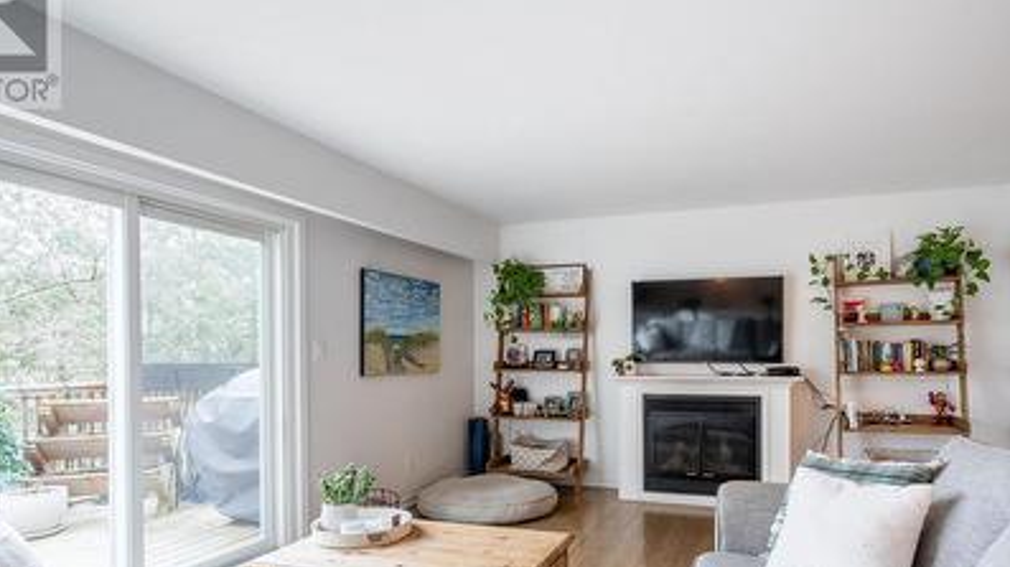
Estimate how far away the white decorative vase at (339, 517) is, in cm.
213.9
